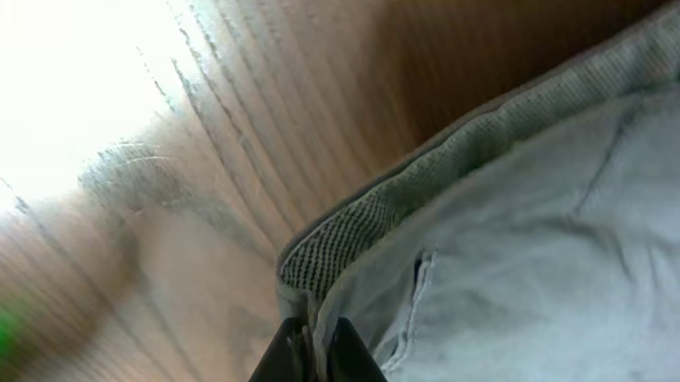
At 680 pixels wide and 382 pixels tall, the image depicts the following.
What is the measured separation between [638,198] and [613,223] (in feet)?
0.043

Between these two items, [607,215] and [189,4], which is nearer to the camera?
[189,4]

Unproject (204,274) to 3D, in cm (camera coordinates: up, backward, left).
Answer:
(-3.6, -17.6, 5.8)

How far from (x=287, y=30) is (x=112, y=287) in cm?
13.2

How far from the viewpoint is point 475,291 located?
18.8cm

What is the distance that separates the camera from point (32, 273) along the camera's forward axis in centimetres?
16.9

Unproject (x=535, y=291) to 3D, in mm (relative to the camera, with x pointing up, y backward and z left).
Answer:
(-45, -191, -87)

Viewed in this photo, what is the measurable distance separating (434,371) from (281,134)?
0.469 feet

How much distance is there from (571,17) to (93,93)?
0.156 metres

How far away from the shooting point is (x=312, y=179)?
15.7 centimetres

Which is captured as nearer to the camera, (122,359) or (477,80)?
(477,80)

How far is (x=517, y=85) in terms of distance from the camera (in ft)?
0.474

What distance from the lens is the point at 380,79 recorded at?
140 mm

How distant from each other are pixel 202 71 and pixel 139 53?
20 mm

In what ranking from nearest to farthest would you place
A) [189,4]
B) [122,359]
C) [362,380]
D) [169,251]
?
[362,380] < [189,4] < [169,251] < [122,359]

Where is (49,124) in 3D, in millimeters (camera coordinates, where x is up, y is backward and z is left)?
(23, -138, 100)

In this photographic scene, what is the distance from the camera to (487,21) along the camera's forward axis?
0.133 m

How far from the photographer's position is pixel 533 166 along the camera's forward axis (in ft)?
0.521

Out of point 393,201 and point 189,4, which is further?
point 393,201

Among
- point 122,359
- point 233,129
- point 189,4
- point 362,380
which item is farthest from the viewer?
point 122,359

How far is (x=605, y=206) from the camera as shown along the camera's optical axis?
6.80 inches

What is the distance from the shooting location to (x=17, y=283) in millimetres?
171

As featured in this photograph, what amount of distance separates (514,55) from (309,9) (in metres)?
0.068
